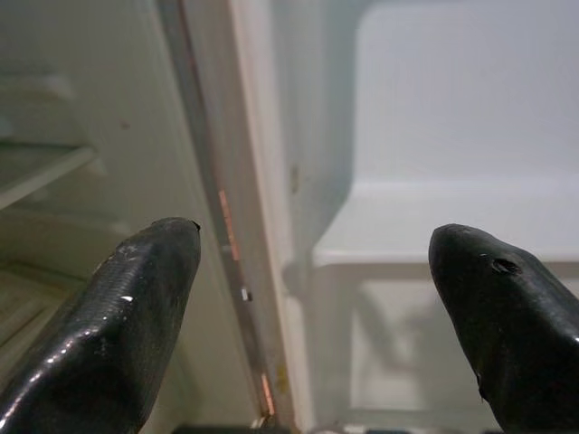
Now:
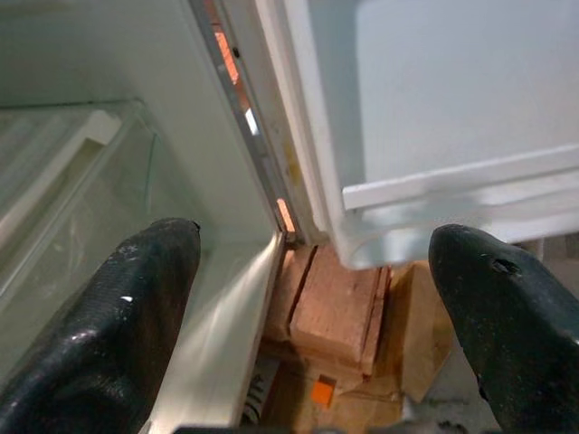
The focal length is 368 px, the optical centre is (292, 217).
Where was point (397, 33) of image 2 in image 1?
[399, 306]
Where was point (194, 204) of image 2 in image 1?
[184, 380]
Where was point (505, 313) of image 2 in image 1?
on the gripper
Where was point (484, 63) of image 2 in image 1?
hidden
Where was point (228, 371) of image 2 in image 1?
out of view
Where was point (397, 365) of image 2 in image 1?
out of view
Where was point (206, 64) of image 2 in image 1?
[227, 288]
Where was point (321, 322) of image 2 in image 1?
out of view
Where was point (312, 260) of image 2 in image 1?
out of view
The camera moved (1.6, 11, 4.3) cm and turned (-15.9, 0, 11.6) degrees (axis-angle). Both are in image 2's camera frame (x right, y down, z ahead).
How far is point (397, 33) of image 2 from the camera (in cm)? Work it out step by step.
In image 1: (399, 306)
Lens distortion: small
With the camera's turn undone = (399, 306) rotated by (15.9, 0, -11.6) degrees = (402, 180)
Parallax in y = 180 - 33 = 147 px
Pixels from centre = 180 - 217 = -37 px
Depth = (focal length · move down - pixels from centre · move ahead) / parallax = (368 · 11 - (-37) · 4.3) / 147 = (4048 - (-159.1)) / 147 = 4207.1 / 147 = 28.6 cm
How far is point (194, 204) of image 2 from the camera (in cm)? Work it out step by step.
In image 1: (184, 380)
Lens distortion: small
With the camera's turn undone = (184, 380) rotated by (15.9, 0, -11.6) degrees = (215, 286)
Parallax in y = 286 - 204 = 82 px
Pixels from centre = 286 - 217 = 69 px
Depth = (focal length · move down - pixels from centre · move ahead) / parallax = (368 · 11 - 69 · 4.3) / 82 = (4048 - 296.7) / 82 = 3751.3 / 82 = 45.7 cm
